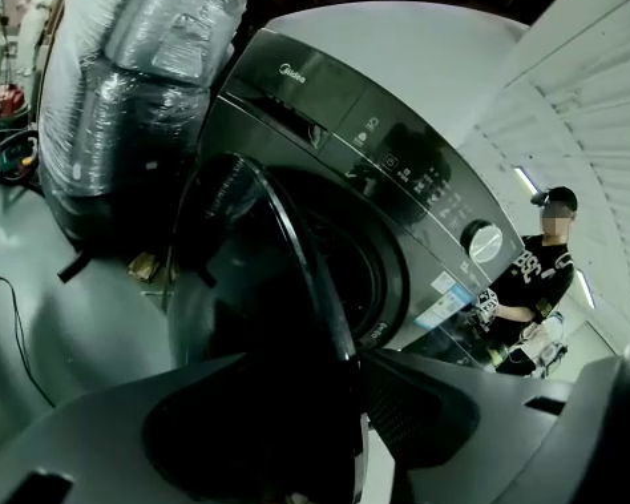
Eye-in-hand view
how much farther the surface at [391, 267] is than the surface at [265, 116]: 6.0 cm
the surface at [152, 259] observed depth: 68.8 cm
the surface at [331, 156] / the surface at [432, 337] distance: 57.0 cm
